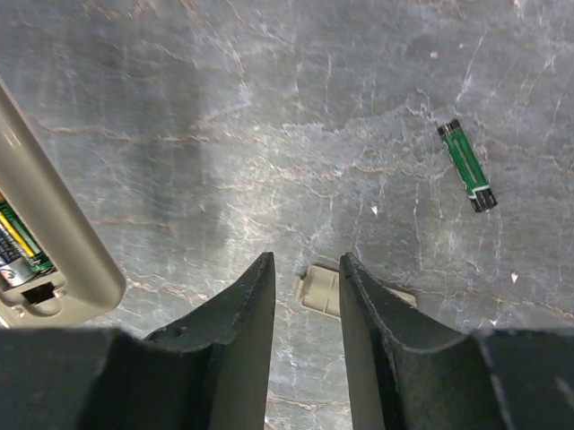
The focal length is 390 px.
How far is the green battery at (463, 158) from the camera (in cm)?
17.3
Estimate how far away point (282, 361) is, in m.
0.214
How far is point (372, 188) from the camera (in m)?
0.189
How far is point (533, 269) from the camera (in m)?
0.178
